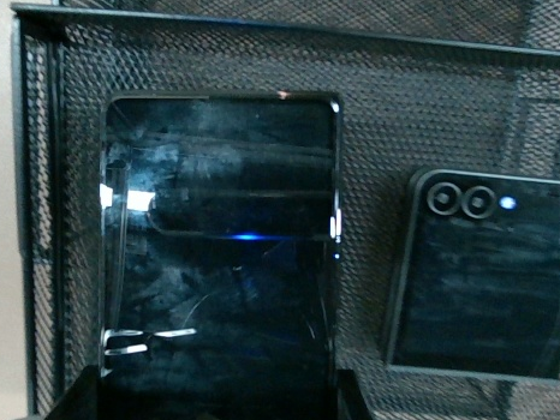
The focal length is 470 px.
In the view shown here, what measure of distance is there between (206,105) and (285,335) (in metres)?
0.07

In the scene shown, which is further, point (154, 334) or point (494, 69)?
point (494, 69)

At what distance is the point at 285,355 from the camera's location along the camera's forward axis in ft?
0.47

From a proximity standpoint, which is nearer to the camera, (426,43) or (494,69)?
(426,43)

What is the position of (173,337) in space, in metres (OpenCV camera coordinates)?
(-0.033, 0.040, 0.144)

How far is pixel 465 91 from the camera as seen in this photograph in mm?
294

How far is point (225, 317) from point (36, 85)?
105 mm

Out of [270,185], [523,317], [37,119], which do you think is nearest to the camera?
[270,185]

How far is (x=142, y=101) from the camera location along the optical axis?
0.14 meters

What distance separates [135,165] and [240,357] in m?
0.07

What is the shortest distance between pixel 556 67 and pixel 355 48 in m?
0.07

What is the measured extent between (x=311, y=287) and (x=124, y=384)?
0.07m

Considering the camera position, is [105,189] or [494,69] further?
[494,69]

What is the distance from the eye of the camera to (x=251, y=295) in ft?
0.47

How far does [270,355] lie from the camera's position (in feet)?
0.47

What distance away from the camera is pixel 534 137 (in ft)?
0.91

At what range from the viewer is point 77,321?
0.20 metres

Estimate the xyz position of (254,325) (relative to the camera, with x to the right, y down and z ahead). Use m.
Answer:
(-0.008, 0.036, 0.144)

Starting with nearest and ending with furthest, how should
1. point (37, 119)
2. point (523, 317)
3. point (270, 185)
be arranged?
point (270, 185)
point (37, 119)
point (523, 317)

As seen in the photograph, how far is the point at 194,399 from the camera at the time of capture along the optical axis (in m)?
0.14

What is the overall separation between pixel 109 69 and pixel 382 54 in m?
0.10

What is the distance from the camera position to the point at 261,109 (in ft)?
0.46

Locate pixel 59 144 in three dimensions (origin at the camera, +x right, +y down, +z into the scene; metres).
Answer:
(-0.084, -0.025, 0.173)
